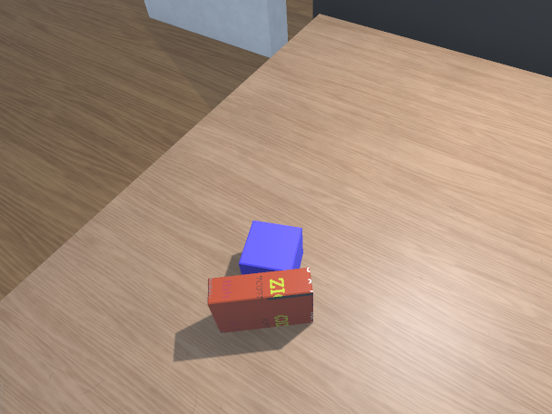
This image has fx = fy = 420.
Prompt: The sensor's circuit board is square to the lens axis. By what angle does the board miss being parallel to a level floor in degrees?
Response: 37 deg.

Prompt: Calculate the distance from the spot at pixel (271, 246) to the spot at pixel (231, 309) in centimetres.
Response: 6 cm.

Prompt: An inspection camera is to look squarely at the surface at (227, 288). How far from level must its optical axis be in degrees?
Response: 90 deg.

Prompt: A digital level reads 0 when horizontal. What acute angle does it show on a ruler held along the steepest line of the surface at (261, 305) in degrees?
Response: 90 deg.

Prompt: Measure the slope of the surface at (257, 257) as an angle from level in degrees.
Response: 0 deg.

